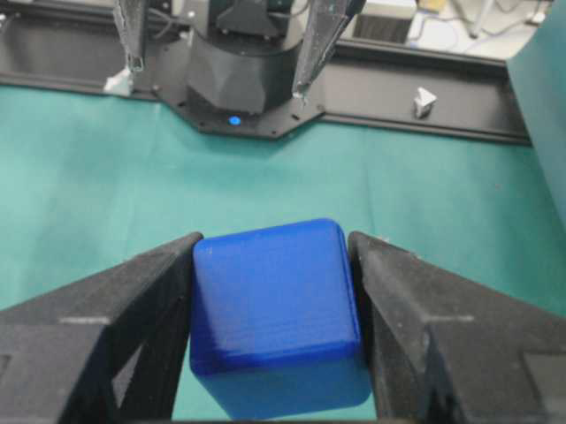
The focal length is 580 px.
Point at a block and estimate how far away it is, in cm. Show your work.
Pixel: (275, 309)
Endpoints: (190, 338), (355, 309)
Apparent size = √((355 - 190)² + (338 - 309)²) = 168 px
Real size ≈ 3.6 cm
Depth = focal length × real size / apparent size = 580 × 3.6 / 168 = 12.4 cm
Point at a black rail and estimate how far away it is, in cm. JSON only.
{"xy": [424, 119], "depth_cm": 66.9}
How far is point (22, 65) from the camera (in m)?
0.628
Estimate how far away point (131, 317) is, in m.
0.098
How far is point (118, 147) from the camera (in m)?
0.578
